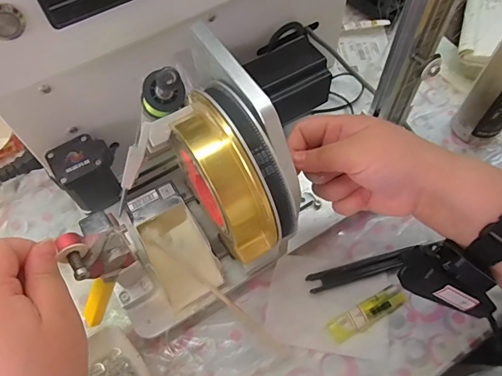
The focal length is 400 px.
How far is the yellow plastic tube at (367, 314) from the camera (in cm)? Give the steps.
Endpoints: (330, 336), (402, 291)
Real size ≈ 7.9 cm
Size in the image = sqrt((402 - 330)^2 + (336 - 291)^2) = 85 px
Distance from the camera = focal length * real size / size in the image = 400 * 7.9 / 85 = 37.2 cm
